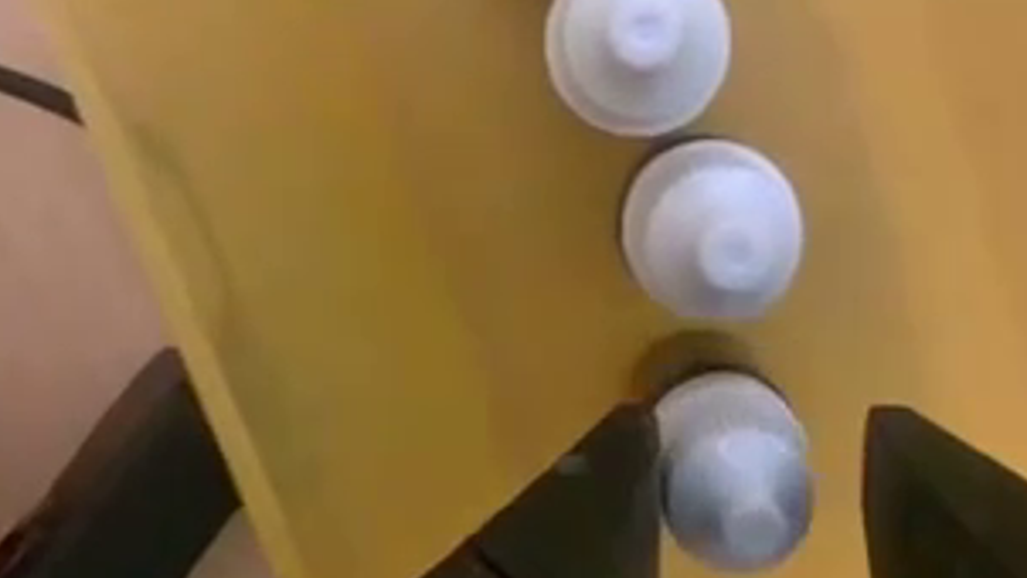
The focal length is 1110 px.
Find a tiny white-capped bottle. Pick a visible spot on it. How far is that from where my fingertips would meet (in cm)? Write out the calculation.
Where the fingertips would meet: at (751, 493), depth ≈ 10.9 cm
Tiny white-capped bottle: at (637, 28), depth ≈ 9.3 cm
Forward = object depth - fingertip depth = 9.3 - 10.9 = -1.6 cm
Right of the fingertips ≈ -1.1 cm
Down from the fingertips ≈ -4.2 cm
Straight-line distance = √(forward² + right² + down²) = √((-1.6)² + (-1.1)² + (-4.2)²) = 4.6 cm
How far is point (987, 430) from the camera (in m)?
0.15
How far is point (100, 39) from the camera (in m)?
0.13
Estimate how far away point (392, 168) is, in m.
0.14
